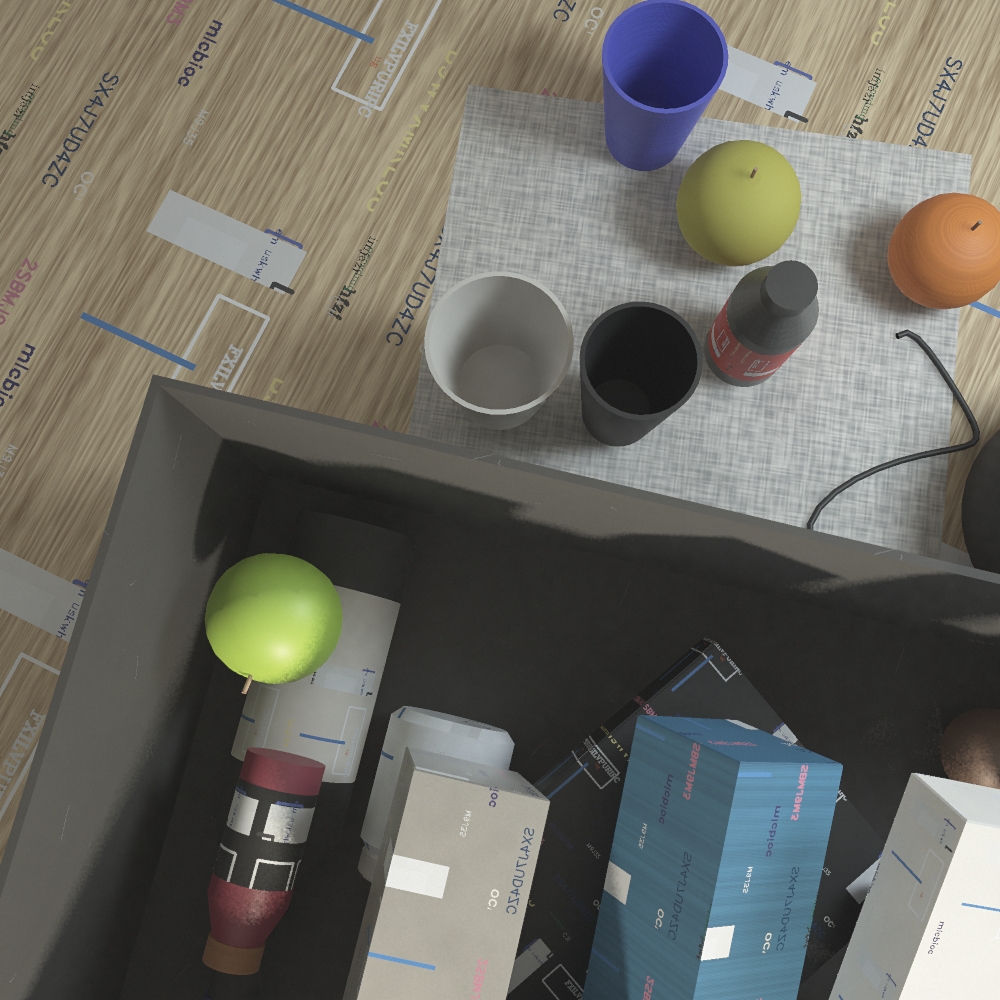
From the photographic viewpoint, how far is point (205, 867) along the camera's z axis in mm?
625

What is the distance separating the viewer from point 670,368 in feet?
2.013

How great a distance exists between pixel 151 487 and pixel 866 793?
473 millimetres

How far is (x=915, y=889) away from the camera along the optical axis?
40.3 cm

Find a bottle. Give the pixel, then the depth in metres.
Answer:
(259, 856), 0.512 metres

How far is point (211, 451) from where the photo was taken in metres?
0.544

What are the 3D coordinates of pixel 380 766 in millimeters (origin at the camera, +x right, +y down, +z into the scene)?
(-71, 157, 584)

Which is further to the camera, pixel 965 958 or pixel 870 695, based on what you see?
pixel 870 695

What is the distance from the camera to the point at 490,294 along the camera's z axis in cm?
61.5

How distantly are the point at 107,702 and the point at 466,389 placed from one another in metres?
0.310

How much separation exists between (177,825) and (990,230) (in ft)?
2.096

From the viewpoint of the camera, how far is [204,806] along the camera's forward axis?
63.1cm

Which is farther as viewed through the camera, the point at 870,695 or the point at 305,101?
the point at 305,101

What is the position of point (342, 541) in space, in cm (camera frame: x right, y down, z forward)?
(-9.3, 2.4, 58.3)

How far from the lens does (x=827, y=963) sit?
0.615 metres

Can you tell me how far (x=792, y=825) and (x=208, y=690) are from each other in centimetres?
37.6

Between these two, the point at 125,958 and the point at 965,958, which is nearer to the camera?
the point at 965,958

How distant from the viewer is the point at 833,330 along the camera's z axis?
686 millimetres
